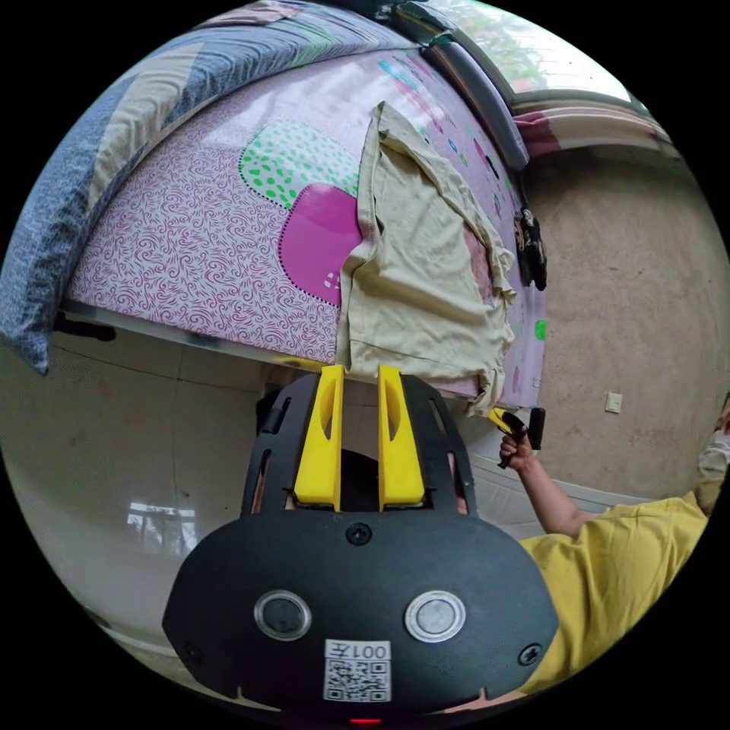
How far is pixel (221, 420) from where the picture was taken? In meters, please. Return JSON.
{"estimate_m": 0.731}
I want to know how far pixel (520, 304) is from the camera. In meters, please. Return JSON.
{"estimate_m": 0.871}
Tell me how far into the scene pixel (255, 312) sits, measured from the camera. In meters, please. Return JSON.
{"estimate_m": 0.157}
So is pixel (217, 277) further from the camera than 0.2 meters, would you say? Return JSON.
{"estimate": false}
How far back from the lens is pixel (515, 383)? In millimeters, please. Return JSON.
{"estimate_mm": 909}
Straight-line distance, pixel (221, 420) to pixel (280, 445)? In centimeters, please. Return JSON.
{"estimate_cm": 87.5}
